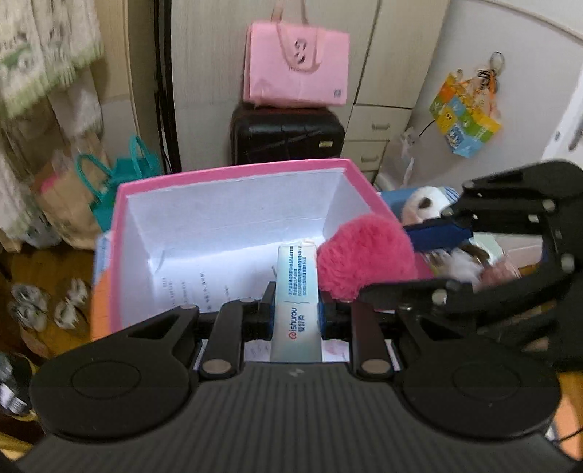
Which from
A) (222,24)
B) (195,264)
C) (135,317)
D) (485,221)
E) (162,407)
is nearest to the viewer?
(162,407)

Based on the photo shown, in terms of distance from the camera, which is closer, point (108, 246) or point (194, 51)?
point (108, 246)

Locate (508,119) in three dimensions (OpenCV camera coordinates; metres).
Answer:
(0.724, -0.356, 0.652)

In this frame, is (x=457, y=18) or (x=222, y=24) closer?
(x=222, y=24)

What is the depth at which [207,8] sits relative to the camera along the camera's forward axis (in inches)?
22.91

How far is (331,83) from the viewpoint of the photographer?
76.6 centimetres

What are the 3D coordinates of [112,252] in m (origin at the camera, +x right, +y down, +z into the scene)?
(-0.119, 0.018, 0.148)

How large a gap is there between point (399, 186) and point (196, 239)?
1184 millimetres

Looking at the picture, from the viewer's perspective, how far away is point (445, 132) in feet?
2.791

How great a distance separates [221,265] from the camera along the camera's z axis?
0.879 ft

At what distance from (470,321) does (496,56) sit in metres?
1.059

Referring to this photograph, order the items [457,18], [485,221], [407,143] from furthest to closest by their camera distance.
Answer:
1. [407,143]
2. [457,18]
3. [485,221]

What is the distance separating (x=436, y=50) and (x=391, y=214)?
46.27 inches

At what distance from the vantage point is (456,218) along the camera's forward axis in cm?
13.1

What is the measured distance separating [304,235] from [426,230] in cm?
17.4

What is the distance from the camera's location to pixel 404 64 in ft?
3.026

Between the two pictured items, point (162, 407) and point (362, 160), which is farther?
point (362, 160)

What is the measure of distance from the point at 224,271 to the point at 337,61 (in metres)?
0.764

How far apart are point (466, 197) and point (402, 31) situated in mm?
1034

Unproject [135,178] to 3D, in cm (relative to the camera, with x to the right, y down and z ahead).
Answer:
(-51.9, -15.2, 77.2)

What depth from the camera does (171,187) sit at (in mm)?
208

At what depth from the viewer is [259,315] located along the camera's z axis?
0.342ft

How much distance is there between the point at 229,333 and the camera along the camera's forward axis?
0.081 m
